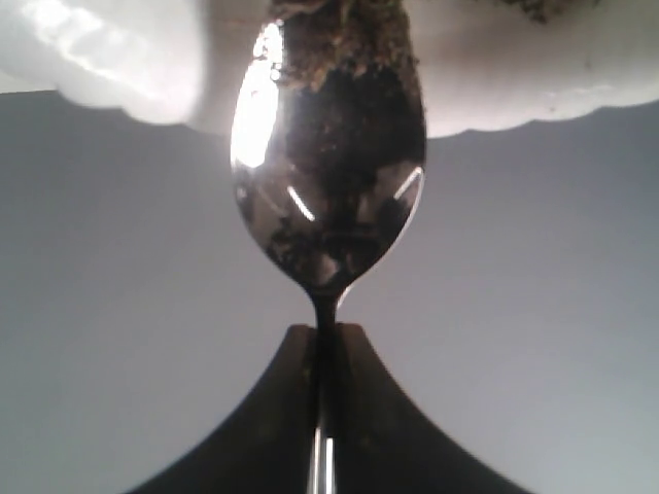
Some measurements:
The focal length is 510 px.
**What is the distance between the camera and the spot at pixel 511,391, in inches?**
That's 25.0 inches.

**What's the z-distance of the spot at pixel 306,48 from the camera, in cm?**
10.3 centimeters or so.

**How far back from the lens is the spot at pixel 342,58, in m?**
I'd say 0.104 meters.

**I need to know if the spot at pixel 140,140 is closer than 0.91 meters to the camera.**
Yep.

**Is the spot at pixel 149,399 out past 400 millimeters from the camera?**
Yep.

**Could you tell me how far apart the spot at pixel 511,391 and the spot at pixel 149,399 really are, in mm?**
Just about 446 millimeters.

